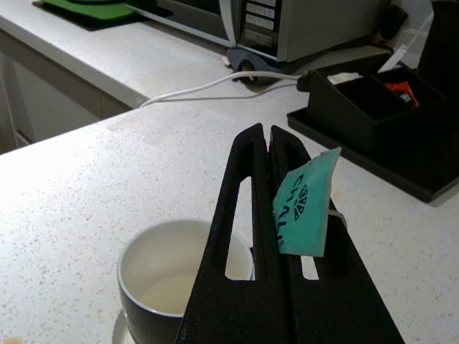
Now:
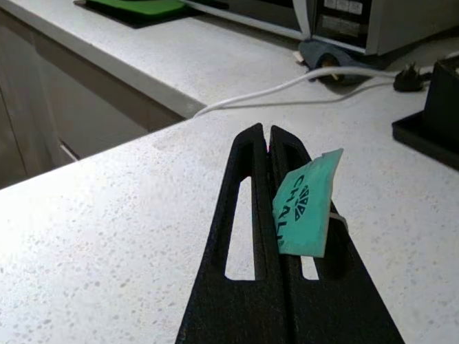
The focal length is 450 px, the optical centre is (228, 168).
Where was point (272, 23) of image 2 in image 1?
[206, 32]
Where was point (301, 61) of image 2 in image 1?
[227, 64]
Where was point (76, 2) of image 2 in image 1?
[34, 3]
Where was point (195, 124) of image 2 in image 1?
[140, 113]
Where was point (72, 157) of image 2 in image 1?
[26, 143]
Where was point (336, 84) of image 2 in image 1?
[253, 84]
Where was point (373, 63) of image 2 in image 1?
[283, 68]
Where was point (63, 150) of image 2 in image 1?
[18, 137]
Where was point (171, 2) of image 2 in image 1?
[121, 8]
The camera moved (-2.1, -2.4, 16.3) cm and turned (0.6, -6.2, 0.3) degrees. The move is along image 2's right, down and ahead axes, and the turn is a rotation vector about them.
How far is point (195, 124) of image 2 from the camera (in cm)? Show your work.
In image 1: (140, 113)
Lens distortion: small
Without the rotation = (140, 113) rotated by (-0.6, 6.2, -0.3) degrees = (190, 119)
Parallax in x = 190 − 195 = -5 px, too small to triangulate
Estimated depth ≈ 53.5 cm
